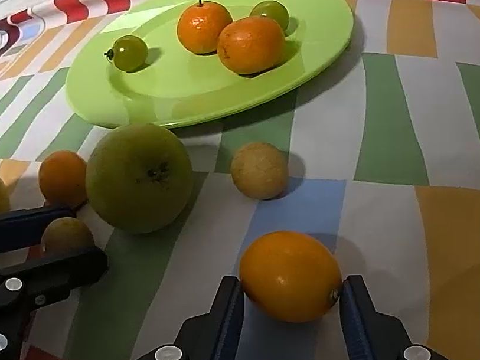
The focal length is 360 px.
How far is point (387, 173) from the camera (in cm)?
17.1
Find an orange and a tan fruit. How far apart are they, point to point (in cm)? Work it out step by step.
Orange: at (289, 275), depth ~ 11.0 cm
Tan fruit: at (260, 170), depth ~ 15.5 cm
Offset across the image ~ 3.7 cm
Depth offset = 15.5 - 11.0 = 4.5 cm
Total distance = sqrt(offset across the image**2 + depth offset**2) = sqrt(3.7**2 + 4.5**2) = 5.8 cm
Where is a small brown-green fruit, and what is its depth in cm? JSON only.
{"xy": [66, 234], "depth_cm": 13.6}
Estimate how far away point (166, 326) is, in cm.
13.3
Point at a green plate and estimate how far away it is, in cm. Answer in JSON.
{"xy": [315, 61], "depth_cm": 20.3}
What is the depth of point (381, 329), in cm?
8.6
